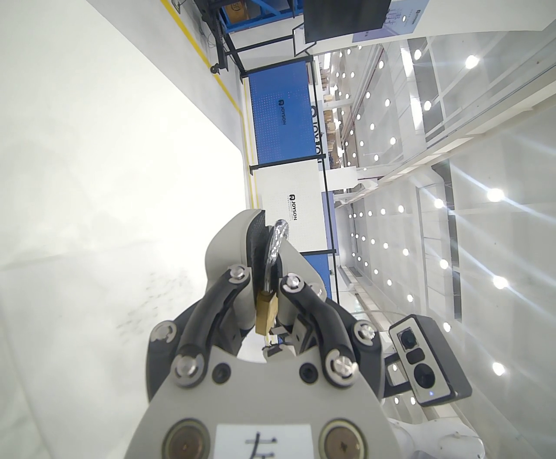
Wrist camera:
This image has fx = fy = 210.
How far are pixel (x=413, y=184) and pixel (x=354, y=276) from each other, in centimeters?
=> I get 349.0 centimeters.
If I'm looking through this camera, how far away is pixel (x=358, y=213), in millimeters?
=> About 7147 millimeters from the camera.
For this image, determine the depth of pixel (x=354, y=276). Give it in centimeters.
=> Pixel (x=354, y=276) sits about 722.9 centimeters away.
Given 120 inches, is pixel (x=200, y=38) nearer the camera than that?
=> Yes.
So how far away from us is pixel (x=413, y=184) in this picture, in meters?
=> The depth is 5.338 meters.
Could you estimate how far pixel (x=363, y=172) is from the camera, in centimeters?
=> Estimated at 595.7 centimeters.
